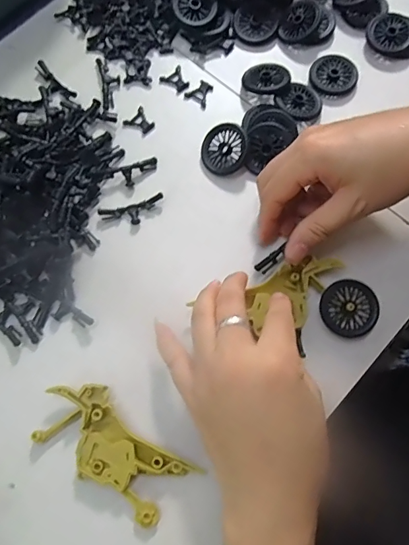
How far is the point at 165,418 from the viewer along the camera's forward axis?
276 mm

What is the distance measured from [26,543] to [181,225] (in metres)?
0.228

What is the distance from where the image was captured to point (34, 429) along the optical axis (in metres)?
0.281

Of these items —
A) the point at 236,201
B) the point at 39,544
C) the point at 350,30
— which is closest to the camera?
the point at 39,544

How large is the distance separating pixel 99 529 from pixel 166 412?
7.8 cm

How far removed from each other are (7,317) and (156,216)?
0.126 metres

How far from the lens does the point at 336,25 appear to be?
1.216ft

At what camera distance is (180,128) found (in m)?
0.342

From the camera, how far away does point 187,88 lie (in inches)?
14.00

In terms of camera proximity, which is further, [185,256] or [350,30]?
[350,30]

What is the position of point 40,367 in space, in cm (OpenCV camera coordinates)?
(-11.1, 6.4, 29.3)

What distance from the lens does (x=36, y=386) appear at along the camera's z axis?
11.35 inches

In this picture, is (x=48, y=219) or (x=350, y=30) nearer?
(x=48, y=219)

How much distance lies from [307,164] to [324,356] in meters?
0.119

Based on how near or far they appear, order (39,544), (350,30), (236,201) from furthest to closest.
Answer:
(350,30) → (236,201) → (39,544)

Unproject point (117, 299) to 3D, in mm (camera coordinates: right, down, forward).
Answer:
(-62, 19, 306)

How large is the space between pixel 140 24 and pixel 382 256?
275mm

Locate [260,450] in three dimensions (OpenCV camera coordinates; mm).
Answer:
(27, 85, 208)

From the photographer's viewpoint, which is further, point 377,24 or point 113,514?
point 377,24

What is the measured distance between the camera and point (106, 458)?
265 millimetres

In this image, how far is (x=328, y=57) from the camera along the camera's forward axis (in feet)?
1.161

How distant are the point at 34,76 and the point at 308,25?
22.9cm

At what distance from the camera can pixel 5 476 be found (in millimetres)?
274
